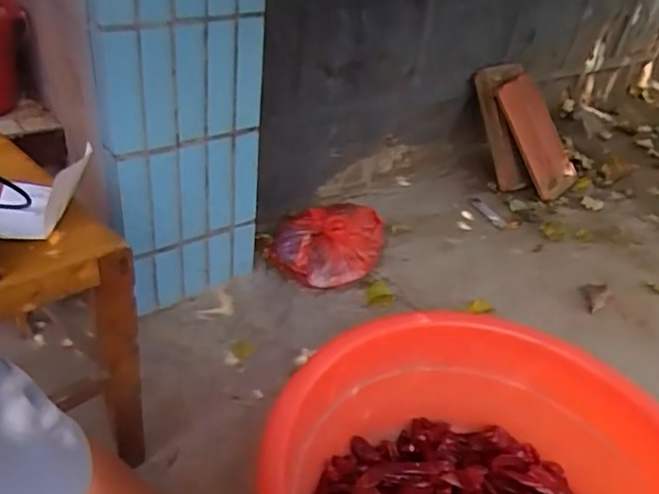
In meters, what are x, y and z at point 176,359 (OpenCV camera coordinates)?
(-0.279, 0.206, 1.046)

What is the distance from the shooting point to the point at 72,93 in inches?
42.26

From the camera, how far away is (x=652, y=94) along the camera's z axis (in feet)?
6.81

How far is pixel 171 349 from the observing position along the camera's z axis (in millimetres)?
1060

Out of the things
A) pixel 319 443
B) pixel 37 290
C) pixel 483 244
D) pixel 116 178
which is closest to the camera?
pixel 37 290

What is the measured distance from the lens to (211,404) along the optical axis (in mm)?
981

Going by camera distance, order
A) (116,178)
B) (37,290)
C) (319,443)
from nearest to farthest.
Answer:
(37,290)
(319,443)
(116,178)

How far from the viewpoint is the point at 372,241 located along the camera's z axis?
1277 millimetres

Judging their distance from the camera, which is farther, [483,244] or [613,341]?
[483,244]

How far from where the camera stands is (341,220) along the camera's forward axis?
1.24 meters

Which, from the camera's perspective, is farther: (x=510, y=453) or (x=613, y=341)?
(x=613, y=341)

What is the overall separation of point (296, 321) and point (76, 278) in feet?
1.84

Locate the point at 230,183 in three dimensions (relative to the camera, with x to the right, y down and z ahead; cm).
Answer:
(-18.5, -11.9, 107.8)

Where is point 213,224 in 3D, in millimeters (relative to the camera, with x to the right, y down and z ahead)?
(-224, -44, 1111)

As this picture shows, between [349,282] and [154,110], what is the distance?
524 mm

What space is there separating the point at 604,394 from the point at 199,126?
30.09 inches

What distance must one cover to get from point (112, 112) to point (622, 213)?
1.28m

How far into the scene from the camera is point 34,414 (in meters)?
0.28

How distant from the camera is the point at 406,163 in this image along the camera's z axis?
1.52 metres

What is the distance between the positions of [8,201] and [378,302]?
0.75 m

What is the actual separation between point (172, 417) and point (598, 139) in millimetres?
1474

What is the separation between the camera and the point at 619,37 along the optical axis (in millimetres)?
1795
